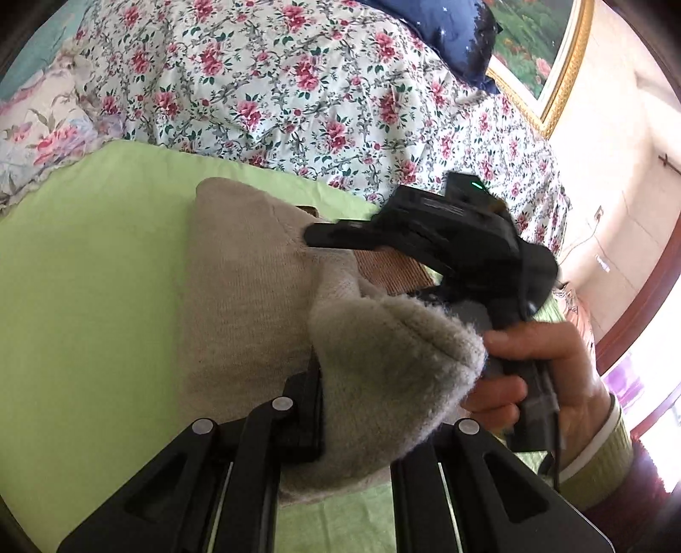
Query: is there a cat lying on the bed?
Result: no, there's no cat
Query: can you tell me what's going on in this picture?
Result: a beige knitted garment lies on a bed with a green sheet, gripped by black jaws, while a person's hand holds another black gripper device beside it and floral bedding sits behind.
Query: Is the spot at (208, 484) less than 2 cm out from the lens? Answer yes or no.
Result: No.
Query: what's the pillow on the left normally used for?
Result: resting your head on
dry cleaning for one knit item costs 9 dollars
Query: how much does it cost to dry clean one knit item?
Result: it costs 9 dollars.
